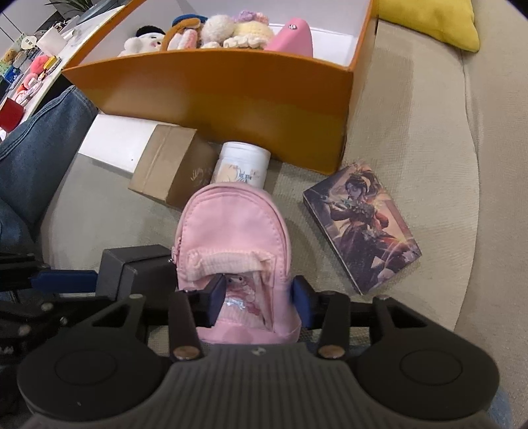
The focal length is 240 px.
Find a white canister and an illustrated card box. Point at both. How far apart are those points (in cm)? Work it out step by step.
White canister: pixel (243, 163), depth ≈ 18.3 cm
Illustrated card box: pixel (363, 231), depth ≈ 16.8 cm
Offset across the image ≈ 10.3 cm
Depth offset = 18.3 − 16.8 = 1.5 cm
Total distance = √(offset across the image² + depth offset²) = √(10.3² + 1.5²) = 10.4 cm
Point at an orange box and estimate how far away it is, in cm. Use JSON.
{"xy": [231, 89], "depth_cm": 12.9}
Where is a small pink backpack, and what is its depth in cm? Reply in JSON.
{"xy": [231, 224], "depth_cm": 13.4}
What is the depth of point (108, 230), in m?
0.232
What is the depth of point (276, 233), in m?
0.130
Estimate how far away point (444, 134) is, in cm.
19.4
